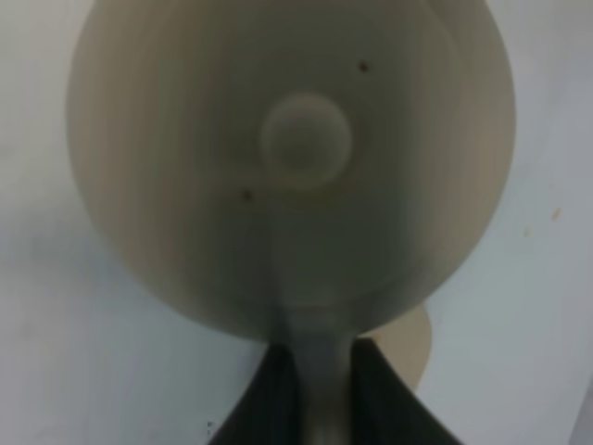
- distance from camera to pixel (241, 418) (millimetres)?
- around 87 mm
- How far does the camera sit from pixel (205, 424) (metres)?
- around 0.254 m
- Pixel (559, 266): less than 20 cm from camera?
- no
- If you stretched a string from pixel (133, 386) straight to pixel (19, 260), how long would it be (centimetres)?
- around 7.1 cm
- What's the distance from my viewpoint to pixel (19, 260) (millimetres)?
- around 187 mm
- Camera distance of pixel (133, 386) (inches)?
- around 8.9 in
